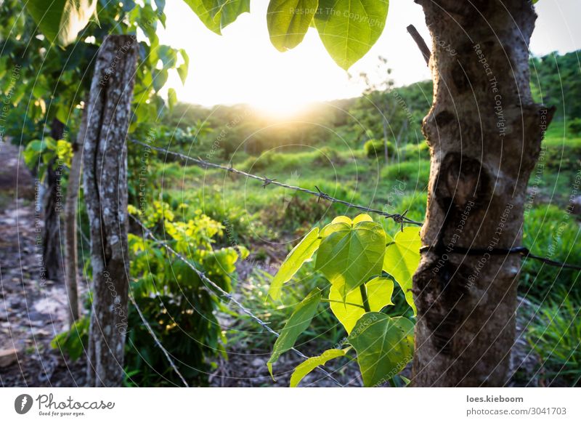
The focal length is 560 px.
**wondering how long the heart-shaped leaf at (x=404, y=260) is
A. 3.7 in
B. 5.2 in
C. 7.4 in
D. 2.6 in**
B.

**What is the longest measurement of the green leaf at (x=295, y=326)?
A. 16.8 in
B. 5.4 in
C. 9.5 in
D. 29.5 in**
B.

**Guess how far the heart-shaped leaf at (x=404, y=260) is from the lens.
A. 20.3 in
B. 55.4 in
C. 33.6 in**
C.

